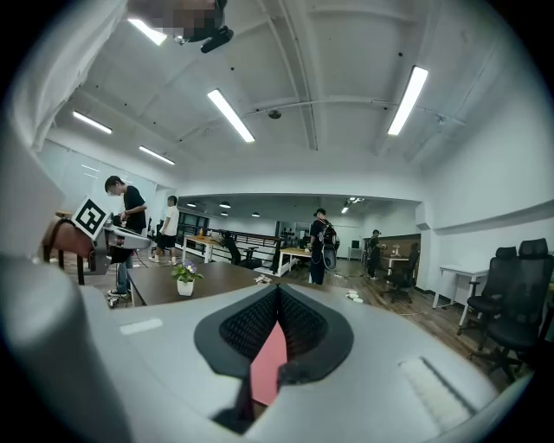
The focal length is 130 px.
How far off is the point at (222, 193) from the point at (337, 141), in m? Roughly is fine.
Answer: ~3.4 m
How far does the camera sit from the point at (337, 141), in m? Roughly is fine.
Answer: ~2.7 m
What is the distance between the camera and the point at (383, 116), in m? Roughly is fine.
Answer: ~1.6 m
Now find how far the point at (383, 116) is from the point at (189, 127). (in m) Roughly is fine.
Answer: ~4.5 m
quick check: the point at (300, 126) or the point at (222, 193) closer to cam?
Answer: the point at (300, 126)
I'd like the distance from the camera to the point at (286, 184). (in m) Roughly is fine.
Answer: ~3.1 m
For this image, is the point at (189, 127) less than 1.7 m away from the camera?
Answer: no
